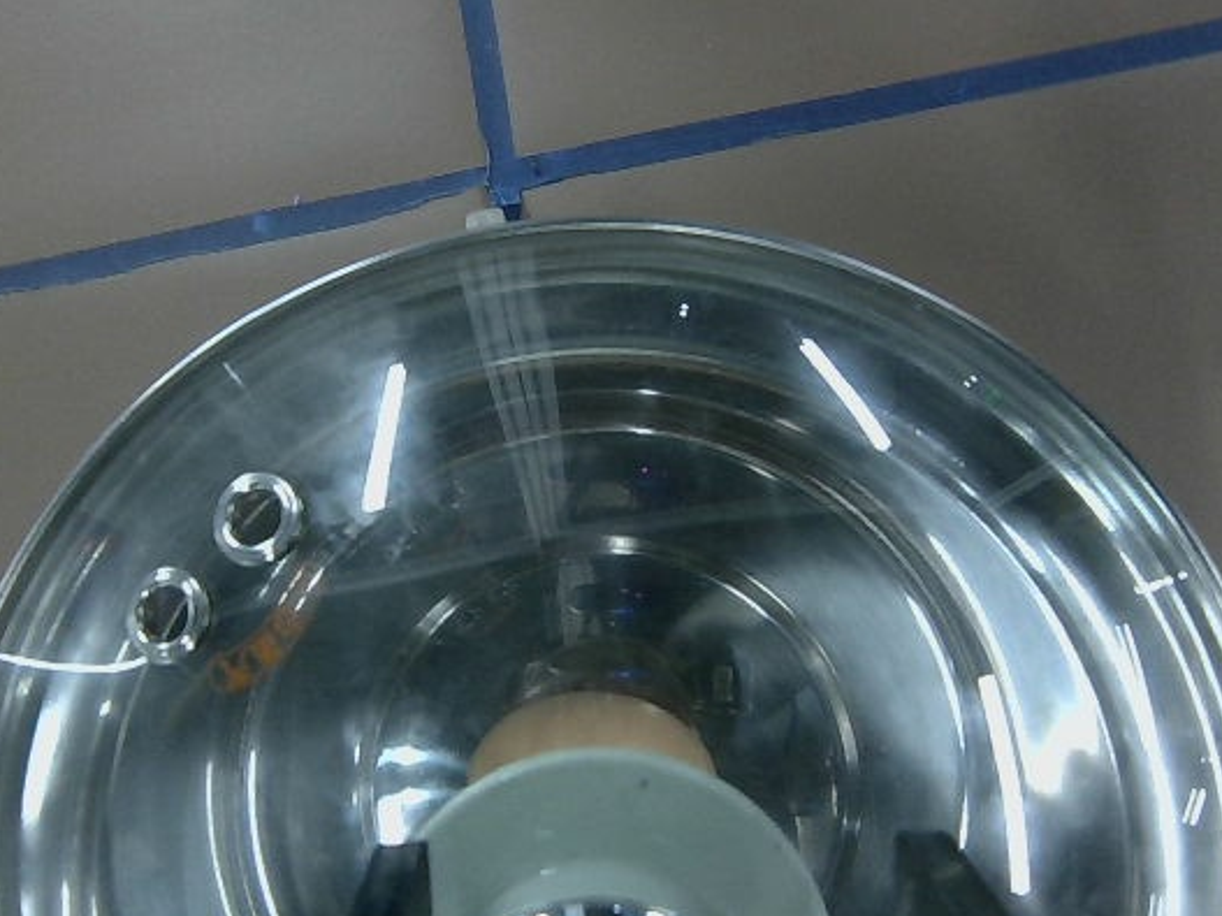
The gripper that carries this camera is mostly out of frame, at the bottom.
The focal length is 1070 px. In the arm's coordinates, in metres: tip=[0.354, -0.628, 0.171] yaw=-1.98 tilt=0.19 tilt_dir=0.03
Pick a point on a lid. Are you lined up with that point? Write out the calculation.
Lid: at (543, 471)
Spot straight below the gripper: (663, 892)
Error right in the image ≈ -0.025 m
Error up in the image ≈ 0.070 m
Image right, in the arm's axes = (cos(yaw), sin(yaw)) = (cos(-1.98), sin(-1.98)) = (-0.398, -0.917)
Image up, in the arm's axes = (-sin(yaw), cos(yaw)) = (0.917, -0.398)
Move = error right × image right + error up × image up = -0.025 × (-0.398, -0.917) + 0.070 × (0.917, -0.398) = (0.074, -0.005) m
New position = tip + move = (0.354, -0.628) + (0.074, -0.005) = (0.428, -0.633) m
Length of the move = √(0.074² + (-0.005)²) = 0.074 m
Lined up (within 0.02 m)? 0.074 ≥ 0.02, so no
